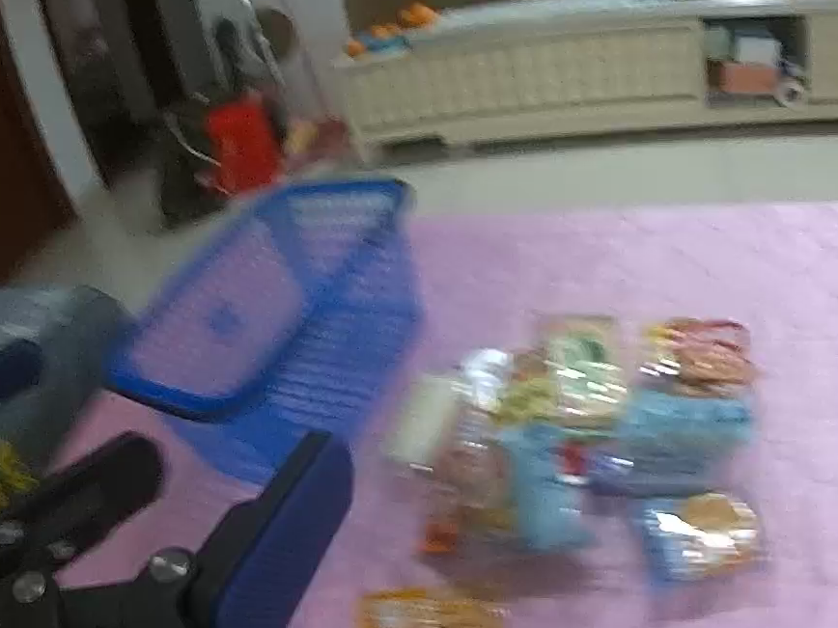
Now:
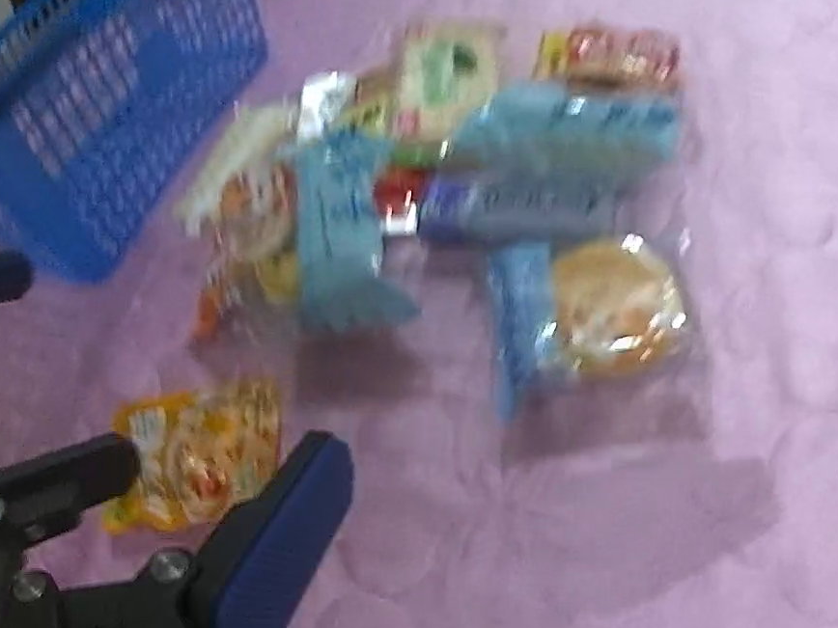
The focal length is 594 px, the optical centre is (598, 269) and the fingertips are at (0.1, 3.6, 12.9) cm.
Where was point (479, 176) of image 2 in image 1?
[625, 453]
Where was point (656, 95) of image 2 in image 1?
[734, 388]
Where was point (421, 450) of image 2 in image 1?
[599, 620]
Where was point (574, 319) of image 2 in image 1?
[695, 544]
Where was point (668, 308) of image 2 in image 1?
[750, 534]
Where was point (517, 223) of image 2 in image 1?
[653, 483]
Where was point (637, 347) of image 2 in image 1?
[734, 558]
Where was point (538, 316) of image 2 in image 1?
[674, 544]
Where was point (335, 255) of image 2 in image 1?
[545, 510]
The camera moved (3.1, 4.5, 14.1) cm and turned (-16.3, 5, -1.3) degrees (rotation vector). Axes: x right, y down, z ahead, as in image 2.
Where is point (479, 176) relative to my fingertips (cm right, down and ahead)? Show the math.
In image 1: (625, 453)
Lens distortion: too large to triangulate
Depth ~ 24.1 cm
Right of the camera ~ -5.0 cm
Down from the camera ~ -3.9 cm
From the fingertips = (right, down, depth) - fingertips = (-5.0, -3.9, 24.1) - (0.1, 3.6, 12.9) = (-5.1, -7.5, 11.2) cm
Between the fingers? no
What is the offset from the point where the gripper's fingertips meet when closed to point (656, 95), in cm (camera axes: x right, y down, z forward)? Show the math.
In image 1: (734, 388)
Lens distortion: too large to triangulate
Depth ~ 26.4 cm
Right of the camera ~ 2.7 cm
Down from the camera ~ -8.0 cm
From the fingertips = (right, down, depth) - fingertips = (2.7, -8.0, 26.4) - (0.1, 3.6, 12.9) = (2.6, -11.6, 13.5) cm
Between the fingers? no
